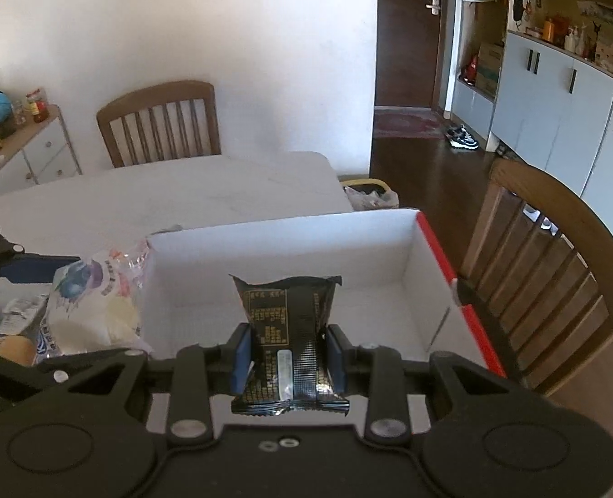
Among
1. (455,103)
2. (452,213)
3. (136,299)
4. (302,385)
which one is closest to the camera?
(302,385)

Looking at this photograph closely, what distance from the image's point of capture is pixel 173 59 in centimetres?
100.0

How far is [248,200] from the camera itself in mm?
521

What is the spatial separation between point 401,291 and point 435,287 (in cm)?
9.1

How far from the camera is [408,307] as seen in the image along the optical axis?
1.172ft

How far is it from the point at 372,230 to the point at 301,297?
0.708 ft

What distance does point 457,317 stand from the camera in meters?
0.249

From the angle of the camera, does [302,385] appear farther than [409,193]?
No

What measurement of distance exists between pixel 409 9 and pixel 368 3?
1.741 m

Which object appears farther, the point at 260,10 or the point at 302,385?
the point at 260,10

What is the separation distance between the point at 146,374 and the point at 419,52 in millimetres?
3071

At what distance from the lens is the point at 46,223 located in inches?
19.64

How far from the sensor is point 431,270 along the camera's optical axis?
29.2 cm

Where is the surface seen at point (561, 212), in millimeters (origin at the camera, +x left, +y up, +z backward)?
(-478, 69, -500)

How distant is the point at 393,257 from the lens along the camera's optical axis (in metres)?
0.361

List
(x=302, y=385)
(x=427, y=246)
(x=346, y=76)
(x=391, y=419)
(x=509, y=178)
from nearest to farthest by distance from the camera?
(x=391, y=419), (x=302, y=385), (x=427, y=246), (x=509, y=178), (x=346, y=76)

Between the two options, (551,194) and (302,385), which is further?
(551,194)

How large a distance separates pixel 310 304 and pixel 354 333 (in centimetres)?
22.6

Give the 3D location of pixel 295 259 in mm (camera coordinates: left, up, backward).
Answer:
(11, -10, -346)

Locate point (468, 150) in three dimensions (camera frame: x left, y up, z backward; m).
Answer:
(-1.212, 0.732, -2.252)

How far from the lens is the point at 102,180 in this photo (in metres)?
0.592

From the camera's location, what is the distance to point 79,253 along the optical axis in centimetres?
44.0

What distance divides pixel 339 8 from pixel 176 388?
1238mm
